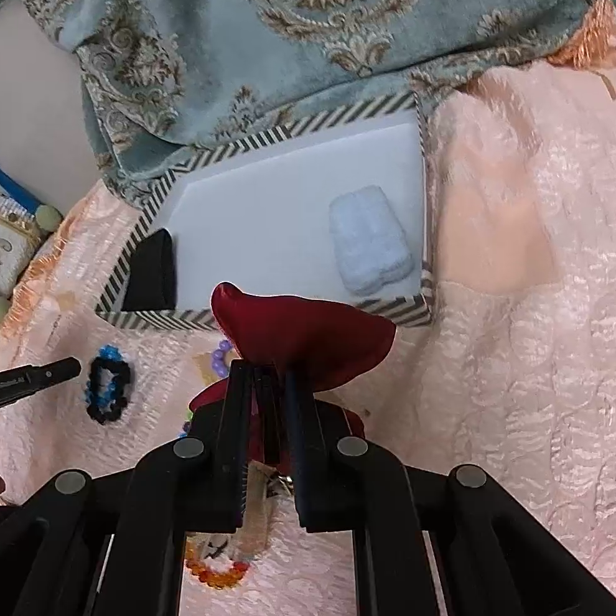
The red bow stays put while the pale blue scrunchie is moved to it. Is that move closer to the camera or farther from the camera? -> closer
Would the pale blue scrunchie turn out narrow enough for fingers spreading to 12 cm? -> yes
